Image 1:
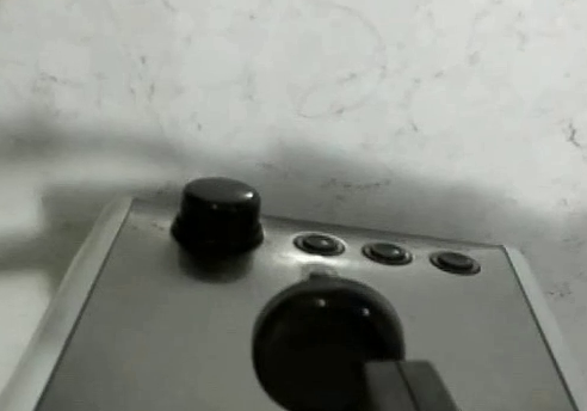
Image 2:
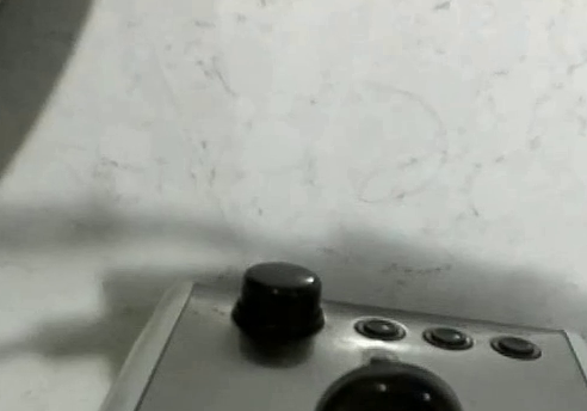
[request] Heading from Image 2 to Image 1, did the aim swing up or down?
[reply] Down
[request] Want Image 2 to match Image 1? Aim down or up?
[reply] Down
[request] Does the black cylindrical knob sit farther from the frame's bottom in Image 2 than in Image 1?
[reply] No
